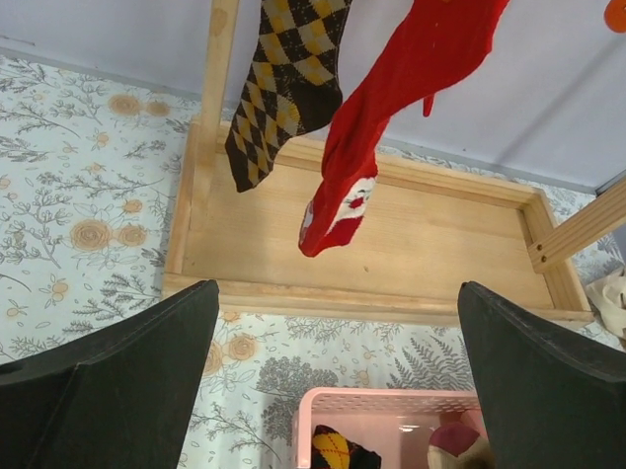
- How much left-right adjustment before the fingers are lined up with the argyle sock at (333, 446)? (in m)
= left by 0.010
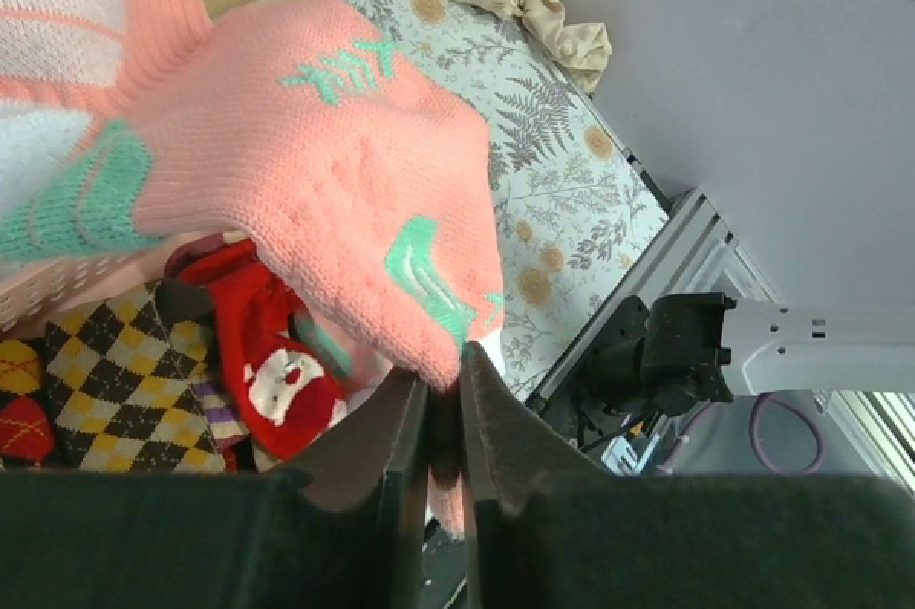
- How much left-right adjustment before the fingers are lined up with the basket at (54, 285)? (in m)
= left by 0.228
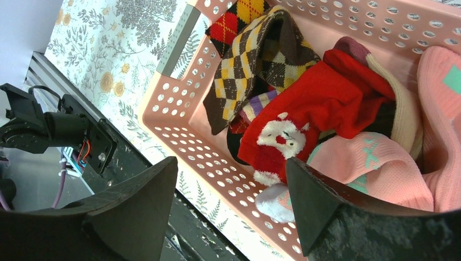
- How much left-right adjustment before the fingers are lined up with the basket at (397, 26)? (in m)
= right by 0.134
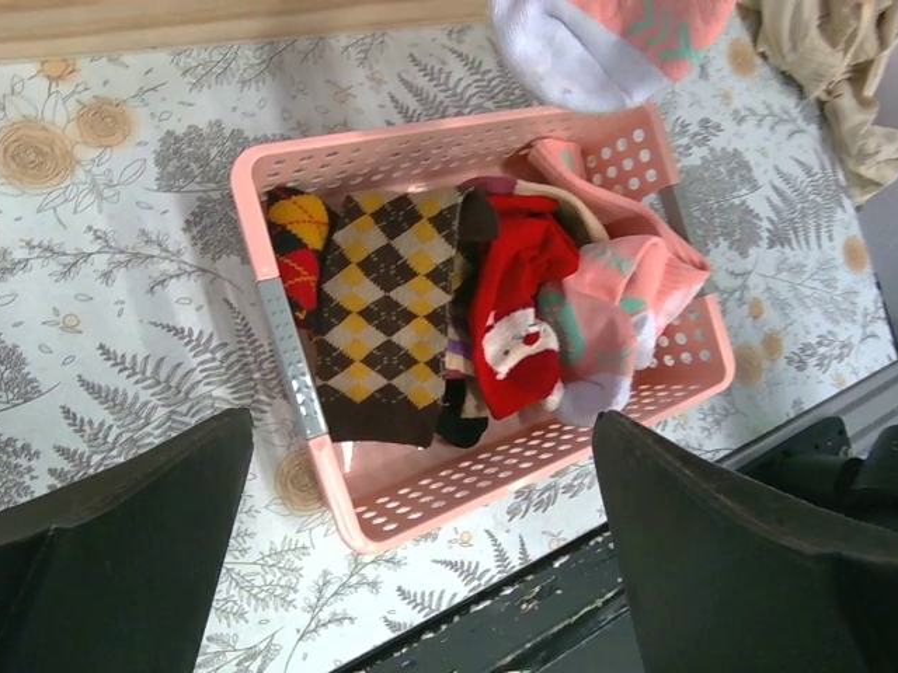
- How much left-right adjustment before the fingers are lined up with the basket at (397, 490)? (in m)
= left by 0.019
